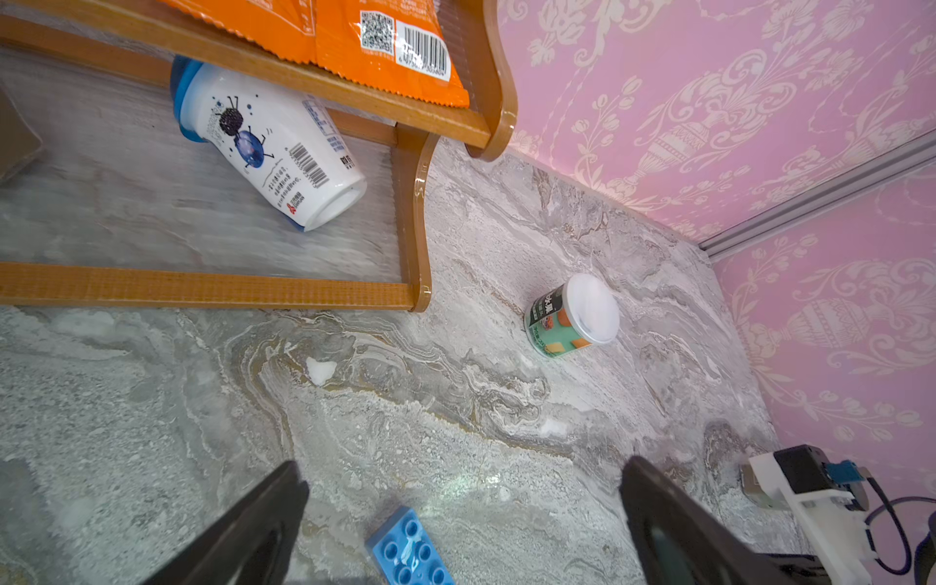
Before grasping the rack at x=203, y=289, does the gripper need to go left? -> yep
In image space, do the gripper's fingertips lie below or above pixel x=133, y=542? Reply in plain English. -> The gripper's fingertips appear above pixel x=133, y=542 in the picture.
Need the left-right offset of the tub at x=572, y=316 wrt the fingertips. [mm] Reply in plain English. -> The arm's lateral step to align the jaws with the tub at x=572, y=316 is 99 mm right.
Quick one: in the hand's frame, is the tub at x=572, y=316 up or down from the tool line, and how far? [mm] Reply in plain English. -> The up/down move of the end effector in its own frame that lines it up with the tub at x=572, y=316 is 69 mm down.
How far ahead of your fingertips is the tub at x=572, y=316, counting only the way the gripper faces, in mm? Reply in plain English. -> Counting only the direction the gripper points, the tub at x=572, y=316 is ahead of the jaw tips by 195 mm.
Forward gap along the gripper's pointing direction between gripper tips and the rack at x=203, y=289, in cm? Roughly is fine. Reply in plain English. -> The rack at x=203, y=289 lies ahead of the gripper tips, along the gripper axis, by 12 cm.
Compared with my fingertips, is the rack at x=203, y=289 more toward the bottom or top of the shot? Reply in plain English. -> The rack at x=203, y=289 is closer to the top edge than the fingertips.
